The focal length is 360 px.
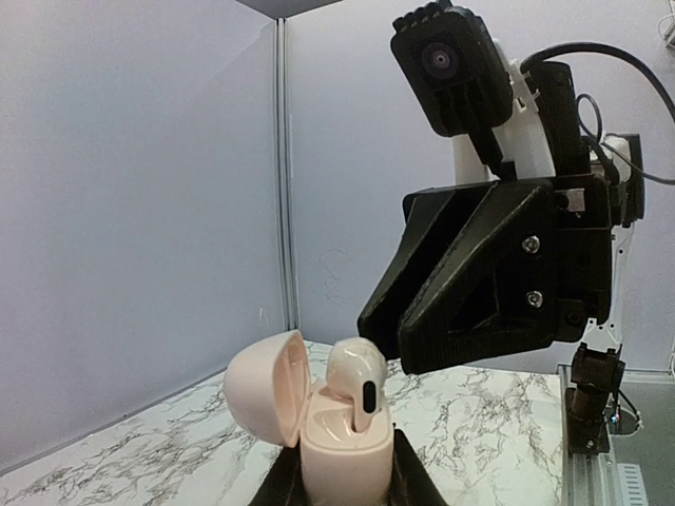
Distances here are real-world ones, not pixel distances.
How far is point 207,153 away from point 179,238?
206 millimetres

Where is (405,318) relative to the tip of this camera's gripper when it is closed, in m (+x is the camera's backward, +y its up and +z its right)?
(-0.001, 0.037, 0.016)

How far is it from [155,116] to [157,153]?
0.078 m

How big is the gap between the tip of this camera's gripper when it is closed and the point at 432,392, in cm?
61.1

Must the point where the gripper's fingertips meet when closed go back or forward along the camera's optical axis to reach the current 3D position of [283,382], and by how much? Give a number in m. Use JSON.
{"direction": "back", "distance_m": 0.020}

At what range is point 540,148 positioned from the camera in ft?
0.446

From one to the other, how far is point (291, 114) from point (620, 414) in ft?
3.445

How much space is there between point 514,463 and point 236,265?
727 millimetres

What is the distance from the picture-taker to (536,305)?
121 mm

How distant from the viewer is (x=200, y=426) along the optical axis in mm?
543

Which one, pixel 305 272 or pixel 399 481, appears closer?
pixel 399 481

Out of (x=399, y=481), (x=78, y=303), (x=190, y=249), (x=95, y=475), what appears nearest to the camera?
(x=399, y=481)

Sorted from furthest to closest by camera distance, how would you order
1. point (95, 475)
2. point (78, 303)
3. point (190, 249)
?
1. point (190, 249)
2. point (78, 303)
3. point (95, 475)

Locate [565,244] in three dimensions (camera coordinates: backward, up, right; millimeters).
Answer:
(-123, 6, 88)

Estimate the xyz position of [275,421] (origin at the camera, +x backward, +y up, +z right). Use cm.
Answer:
(-6.5, -3.2, -1.4)

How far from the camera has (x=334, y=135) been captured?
883mm

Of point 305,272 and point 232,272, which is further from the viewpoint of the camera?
point 305,272

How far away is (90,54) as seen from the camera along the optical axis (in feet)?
1.515

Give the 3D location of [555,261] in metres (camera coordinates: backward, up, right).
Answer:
(-0.116, -0.001, 0.078)

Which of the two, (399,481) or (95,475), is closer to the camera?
(399,481)

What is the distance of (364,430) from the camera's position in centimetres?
7.0

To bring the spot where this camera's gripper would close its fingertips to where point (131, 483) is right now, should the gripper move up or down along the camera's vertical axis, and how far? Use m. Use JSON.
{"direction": "down", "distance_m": 0.268}

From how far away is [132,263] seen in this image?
602mm

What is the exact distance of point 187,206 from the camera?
712 millimetres

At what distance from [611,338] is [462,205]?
0.460m

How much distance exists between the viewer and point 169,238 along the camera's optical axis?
67.6 cm

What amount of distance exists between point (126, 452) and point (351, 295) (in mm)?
650
